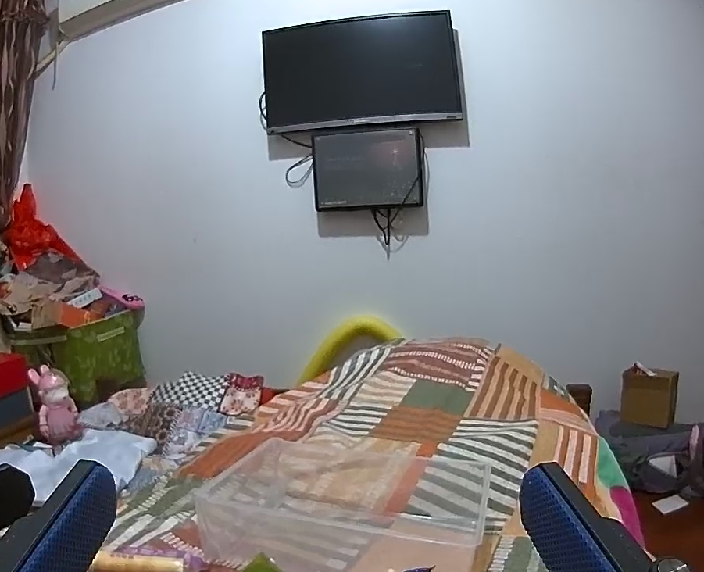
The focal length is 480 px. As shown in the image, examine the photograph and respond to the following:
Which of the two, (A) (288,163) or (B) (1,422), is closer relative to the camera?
(B) (1,422)

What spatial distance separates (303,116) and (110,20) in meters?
1.154

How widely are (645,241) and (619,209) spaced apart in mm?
159

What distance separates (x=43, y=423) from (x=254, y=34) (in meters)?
1.599

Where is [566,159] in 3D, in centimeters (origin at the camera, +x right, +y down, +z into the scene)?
(78.2, -47.2, 160.4)

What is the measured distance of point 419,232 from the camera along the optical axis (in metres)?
1.738

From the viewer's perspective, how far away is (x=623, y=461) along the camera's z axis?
4.430 feet

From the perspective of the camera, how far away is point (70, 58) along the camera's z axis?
189.1cm

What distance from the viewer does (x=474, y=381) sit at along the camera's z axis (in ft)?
2.733

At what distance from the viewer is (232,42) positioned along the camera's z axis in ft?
5.765

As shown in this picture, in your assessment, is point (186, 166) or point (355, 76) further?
point (186, 166)

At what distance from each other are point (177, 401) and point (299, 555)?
37.77 inches

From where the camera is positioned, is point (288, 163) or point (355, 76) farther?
point (288, 163)

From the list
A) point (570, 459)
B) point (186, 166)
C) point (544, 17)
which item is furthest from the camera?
point (186, 166)

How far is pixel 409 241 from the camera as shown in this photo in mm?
1748

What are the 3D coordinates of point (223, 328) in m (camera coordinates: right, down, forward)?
(-0.522, 0.170, 1.918)

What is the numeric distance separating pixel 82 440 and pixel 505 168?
1.594 m

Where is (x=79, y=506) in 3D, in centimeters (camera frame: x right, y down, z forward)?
(-5.7, 4.5, 8.1)

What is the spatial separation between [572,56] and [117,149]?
1907mm

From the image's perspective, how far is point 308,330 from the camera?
6.095 feet

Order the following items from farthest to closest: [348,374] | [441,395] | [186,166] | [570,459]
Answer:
[186,166] > [348,374] > [441,395] > [570,459]

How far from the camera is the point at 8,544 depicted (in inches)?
2.53

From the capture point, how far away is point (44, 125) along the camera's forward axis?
77.07 inches
